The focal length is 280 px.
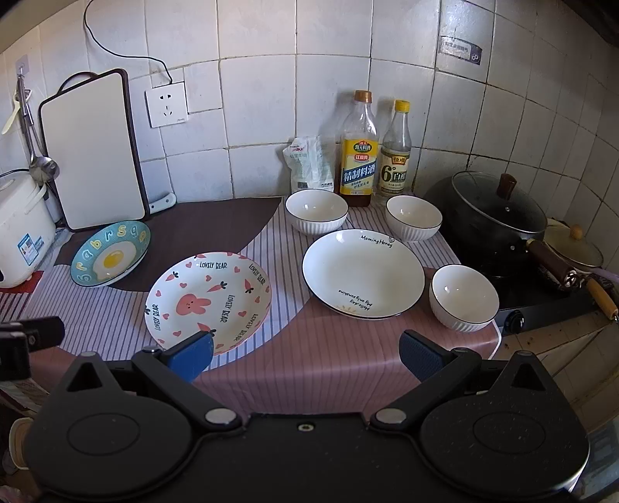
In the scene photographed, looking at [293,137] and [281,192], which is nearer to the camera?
[293,137]

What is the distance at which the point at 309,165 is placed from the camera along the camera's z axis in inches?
23.85

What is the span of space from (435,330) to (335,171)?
0.410m

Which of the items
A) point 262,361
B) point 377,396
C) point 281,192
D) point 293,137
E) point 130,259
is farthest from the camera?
point 281,192

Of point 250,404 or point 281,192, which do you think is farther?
point 281,192

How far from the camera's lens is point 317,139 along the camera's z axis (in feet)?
1.951

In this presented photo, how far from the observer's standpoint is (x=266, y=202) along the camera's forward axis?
660mm

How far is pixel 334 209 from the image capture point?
56.8 centimetres

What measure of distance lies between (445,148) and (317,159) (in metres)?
0.335

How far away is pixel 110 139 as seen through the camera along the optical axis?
0.479m

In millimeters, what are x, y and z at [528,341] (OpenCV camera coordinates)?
(548, 183, 528)

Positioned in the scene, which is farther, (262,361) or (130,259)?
(130,259)

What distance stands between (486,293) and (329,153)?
442 millimetres

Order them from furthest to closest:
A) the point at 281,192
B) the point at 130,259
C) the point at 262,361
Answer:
1. the point at 281,192
2. the point at 130,259
3. the point at 262,361

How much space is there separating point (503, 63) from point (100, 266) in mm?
1045

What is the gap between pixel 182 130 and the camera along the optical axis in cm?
54.0

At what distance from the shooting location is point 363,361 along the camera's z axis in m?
0.379

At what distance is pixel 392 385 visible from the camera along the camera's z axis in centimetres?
40.3

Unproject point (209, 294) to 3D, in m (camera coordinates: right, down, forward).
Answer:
(-0.155, 0.044, 0.447)

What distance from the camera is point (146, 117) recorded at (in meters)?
0.500

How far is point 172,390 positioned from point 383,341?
376mm

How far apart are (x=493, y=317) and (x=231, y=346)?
1.229 ft

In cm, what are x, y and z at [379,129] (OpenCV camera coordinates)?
(16.9, -31.2, 58.1)
